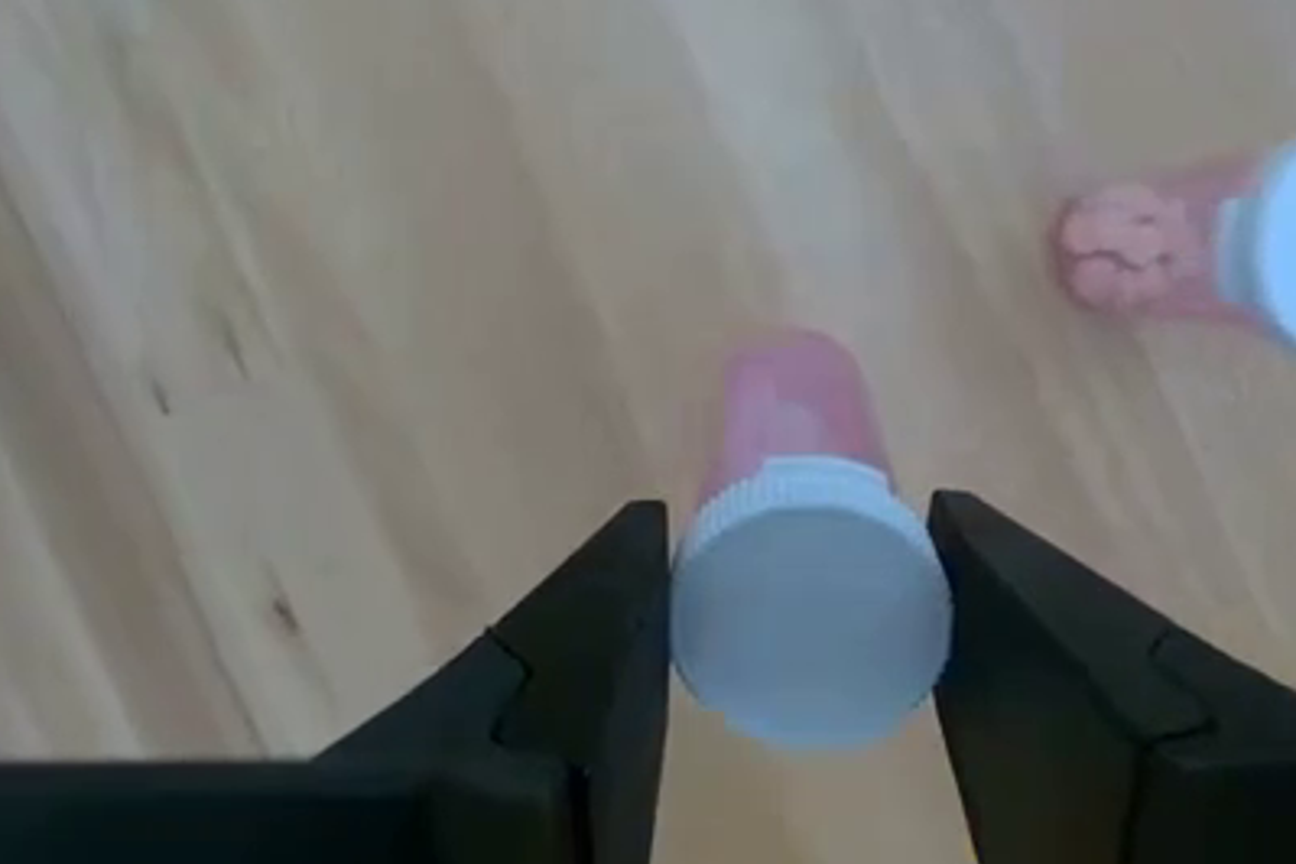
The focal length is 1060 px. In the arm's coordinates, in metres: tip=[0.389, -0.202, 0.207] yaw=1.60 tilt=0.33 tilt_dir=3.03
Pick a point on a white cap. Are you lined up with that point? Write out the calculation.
White cap: pixel (813, 602)
Going straight down, the gripper lands at: (788, 546)
Offset right in the picture ≈ 0.000 m
Offset up in the picture ≈ -0.001 m
Picture right, in the arm's axes = (cos(yaw), sin(yaw)) = (cos(1.60), sin(1.60)) = (-0.029, 1.000)
Picture up, in the arm's axes = (-sin(yaw), cos(yaw)) = (-1.000, -0.029)
Move = offset right × picture right + offset up × picture up = 0.000 × (-0.029, 1.000) + (-0.001) × (-1.000, -0.029) = (0.001, 0.000) m
New position = tip + move = (0.389, -0.202) + (0.001, 0.000) = (0.390, -0.202) m
Distance to move = √(0.001² + 0.000²) = 0.001 m
Lined up (within 0.02 m)? 0.001 < 0.02, so yes
